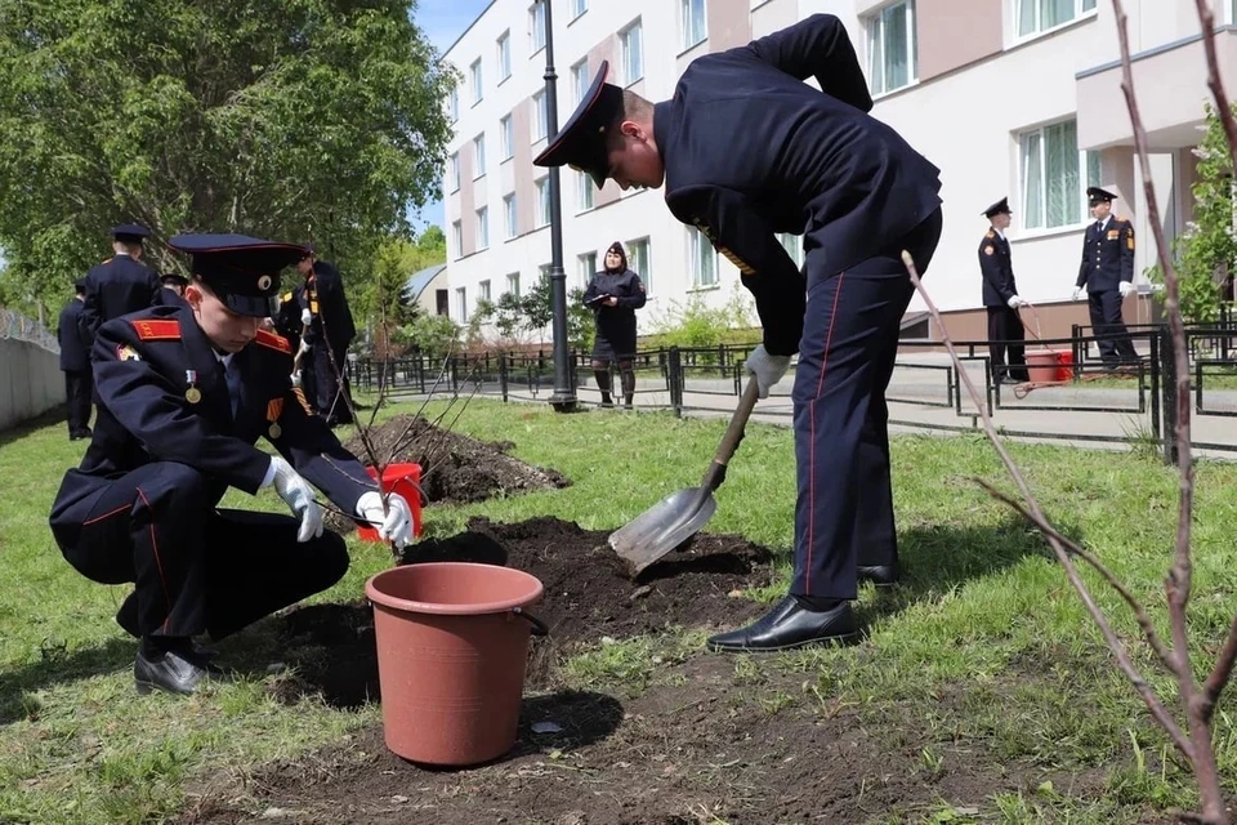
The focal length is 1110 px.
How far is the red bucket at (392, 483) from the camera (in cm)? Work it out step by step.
Opposite edges: (374, 466), (374, 542)
Actual span: about 32.9 cm
Span in the image = 542 - 466 = 76 px
Depth = focal length * actual span / span in the image = 1110 * 32.9 / 76 = 480.5 cm
